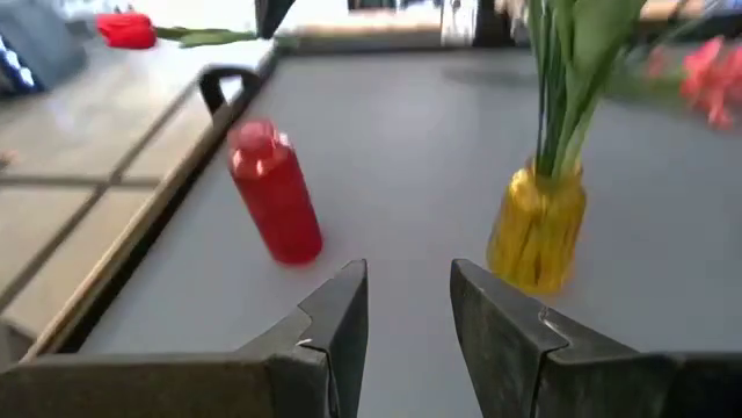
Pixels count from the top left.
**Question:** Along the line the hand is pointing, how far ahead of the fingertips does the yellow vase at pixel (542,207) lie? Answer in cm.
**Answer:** 14.7 centimetres

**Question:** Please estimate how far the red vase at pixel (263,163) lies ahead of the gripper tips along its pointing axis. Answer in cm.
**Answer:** 17.5 centimetres

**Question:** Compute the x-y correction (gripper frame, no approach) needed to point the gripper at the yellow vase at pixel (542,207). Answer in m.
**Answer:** 0.104 metres right; 0.029 metres down

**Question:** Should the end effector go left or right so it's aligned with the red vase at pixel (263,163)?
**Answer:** left

